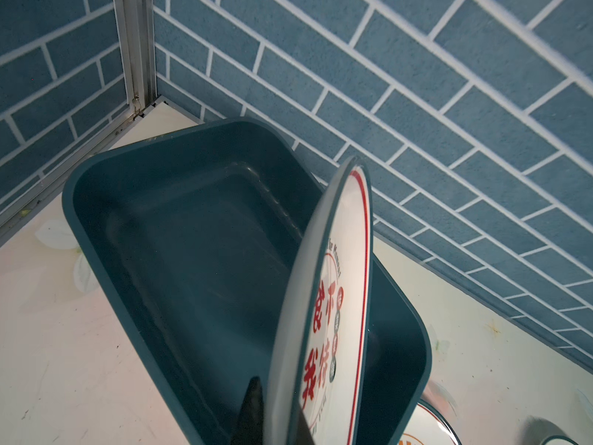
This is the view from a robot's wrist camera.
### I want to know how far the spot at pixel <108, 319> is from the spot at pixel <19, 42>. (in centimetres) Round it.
about 25 cm

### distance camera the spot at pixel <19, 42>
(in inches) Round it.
about 8 in

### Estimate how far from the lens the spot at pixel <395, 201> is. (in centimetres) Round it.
about 42 cm

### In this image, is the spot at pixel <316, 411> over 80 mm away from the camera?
yes

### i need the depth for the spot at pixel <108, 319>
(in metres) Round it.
about 0.22 m

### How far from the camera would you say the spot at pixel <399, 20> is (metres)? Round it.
about 0.27 m

